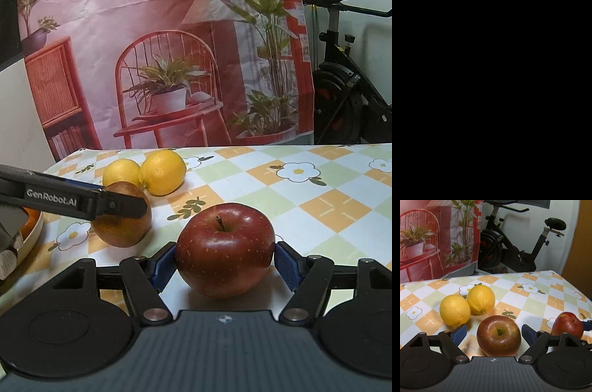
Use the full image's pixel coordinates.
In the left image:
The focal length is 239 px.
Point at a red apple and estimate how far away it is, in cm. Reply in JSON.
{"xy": [225, 248], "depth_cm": 11.3}
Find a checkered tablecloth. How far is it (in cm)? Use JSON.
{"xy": [339, 200], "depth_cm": 23.3}
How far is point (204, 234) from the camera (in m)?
0.12
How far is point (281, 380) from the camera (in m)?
0.03
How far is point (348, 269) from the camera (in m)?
0.09
